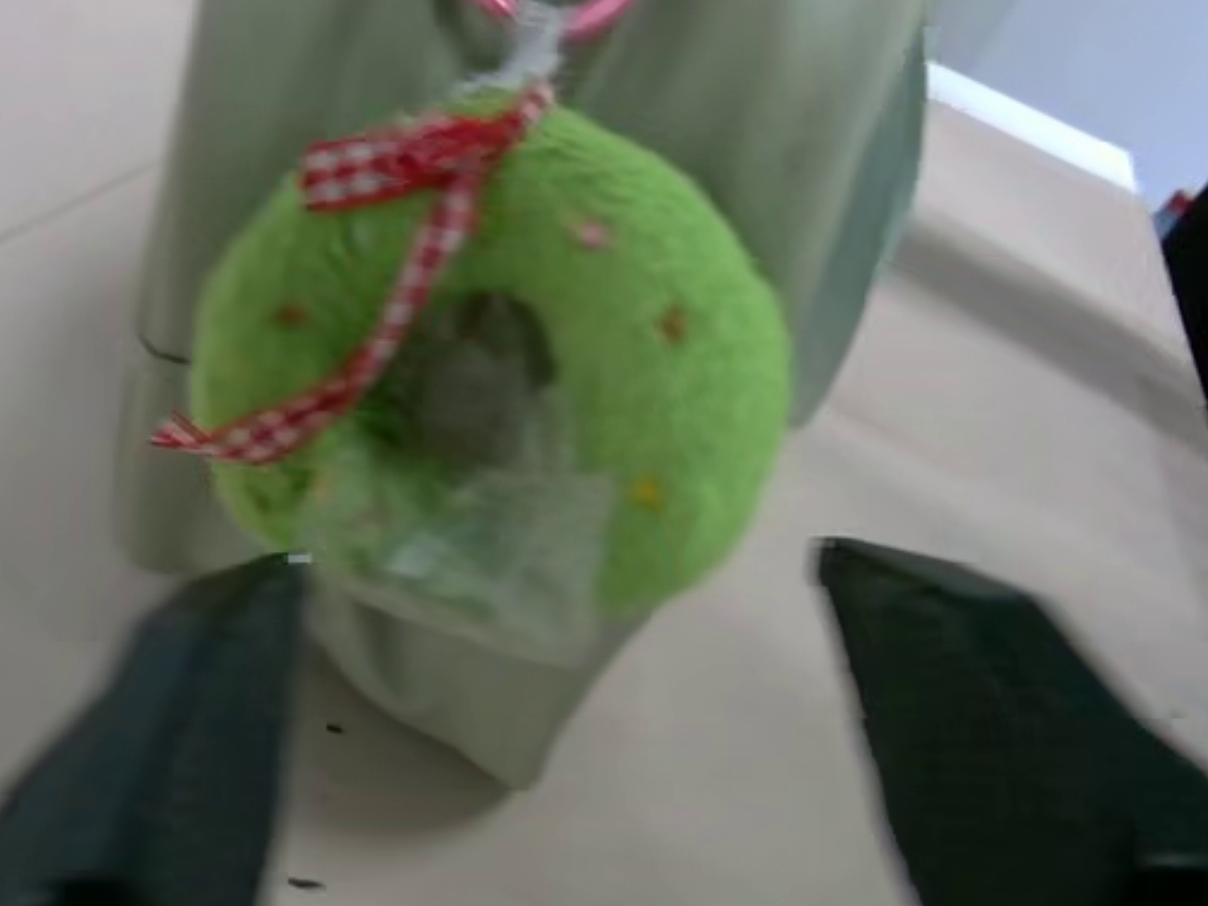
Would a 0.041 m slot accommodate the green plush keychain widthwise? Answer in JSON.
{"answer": false}
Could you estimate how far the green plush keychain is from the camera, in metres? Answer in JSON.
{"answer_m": 0.101}
